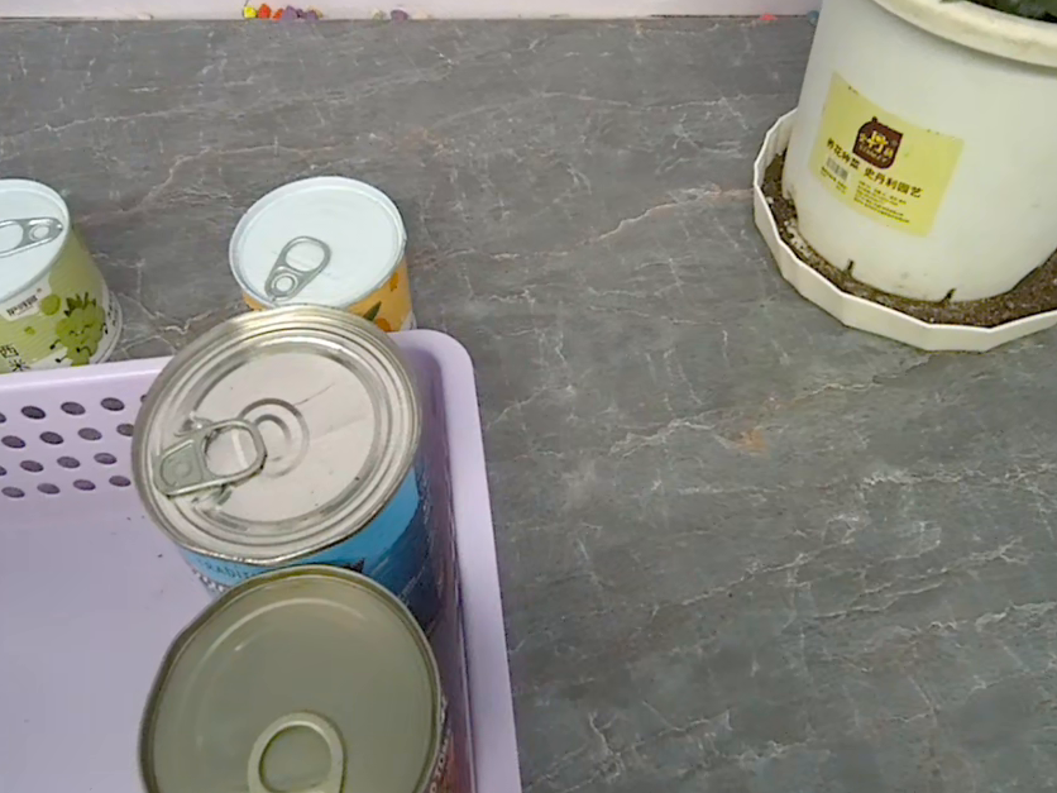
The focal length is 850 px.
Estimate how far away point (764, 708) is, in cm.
31.1
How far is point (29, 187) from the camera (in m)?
0.396
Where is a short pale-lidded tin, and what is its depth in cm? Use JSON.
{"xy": [297, 737], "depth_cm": 20.8}
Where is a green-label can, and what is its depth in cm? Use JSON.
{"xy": [3, 278], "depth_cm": 36.5}
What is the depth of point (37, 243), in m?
0.376
